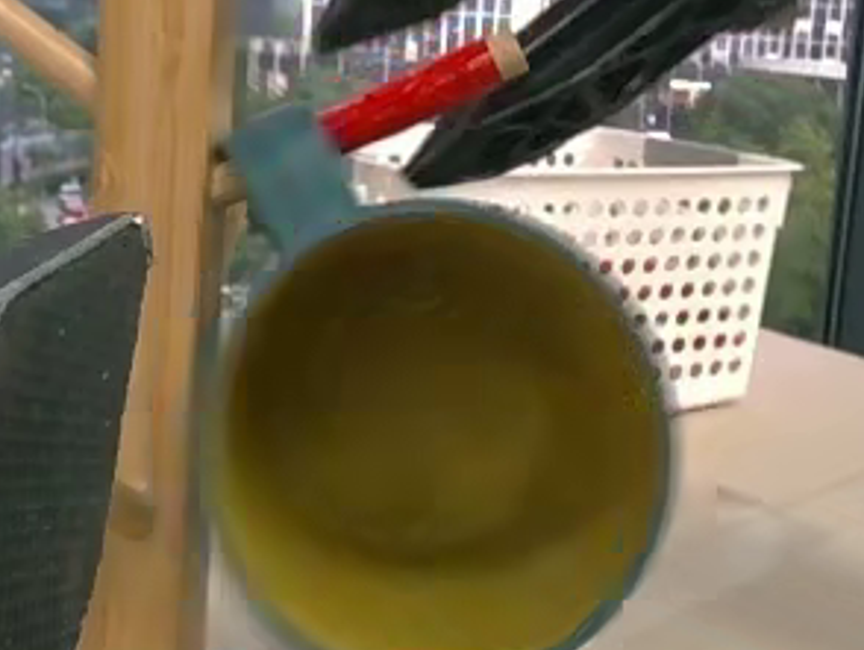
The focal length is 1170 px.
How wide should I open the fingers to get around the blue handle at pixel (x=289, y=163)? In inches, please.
Just about 0.7 in.
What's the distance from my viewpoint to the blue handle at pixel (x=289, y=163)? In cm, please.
20.9 cm from the camera.
